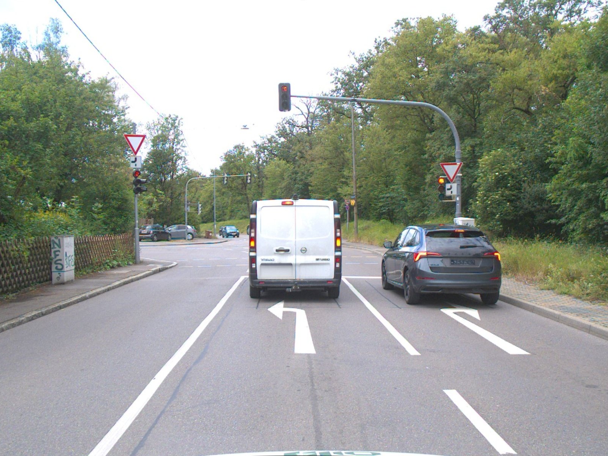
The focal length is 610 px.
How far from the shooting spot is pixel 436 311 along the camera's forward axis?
10.7 m

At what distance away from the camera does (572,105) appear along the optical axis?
69.1 ft

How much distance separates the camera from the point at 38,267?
13.9 meters

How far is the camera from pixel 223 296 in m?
12.7

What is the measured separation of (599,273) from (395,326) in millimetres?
4877

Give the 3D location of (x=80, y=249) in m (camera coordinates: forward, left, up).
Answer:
(16.82, 6.14, -0.57)

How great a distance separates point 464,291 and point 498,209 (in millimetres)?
16244

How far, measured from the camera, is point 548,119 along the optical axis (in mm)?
25605

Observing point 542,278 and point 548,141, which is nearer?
point 542,278

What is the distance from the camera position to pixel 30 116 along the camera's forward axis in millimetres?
14415

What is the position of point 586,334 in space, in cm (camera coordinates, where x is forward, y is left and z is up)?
(847, -388, -140)

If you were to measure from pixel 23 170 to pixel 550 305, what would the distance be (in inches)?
433

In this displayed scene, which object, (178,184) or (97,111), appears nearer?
(97,111)

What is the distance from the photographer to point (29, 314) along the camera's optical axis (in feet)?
33.3

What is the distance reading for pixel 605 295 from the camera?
11282 mm

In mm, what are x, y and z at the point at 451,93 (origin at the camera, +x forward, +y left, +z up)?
(30240, -7261, 6331)

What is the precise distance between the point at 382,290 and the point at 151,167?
61269mm

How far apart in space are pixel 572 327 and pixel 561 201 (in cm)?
1485

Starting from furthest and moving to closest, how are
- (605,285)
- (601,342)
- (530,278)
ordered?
(530,278), (605,285), (601,342)

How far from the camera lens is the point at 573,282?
39.4 feet

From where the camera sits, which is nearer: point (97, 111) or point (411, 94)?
point (97, 111)

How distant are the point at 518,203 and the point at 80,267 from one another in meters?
17.9

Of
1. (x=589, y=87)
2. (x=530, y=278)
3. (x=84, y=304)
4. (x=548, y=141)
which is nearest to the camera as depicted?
(x=84, y=304)
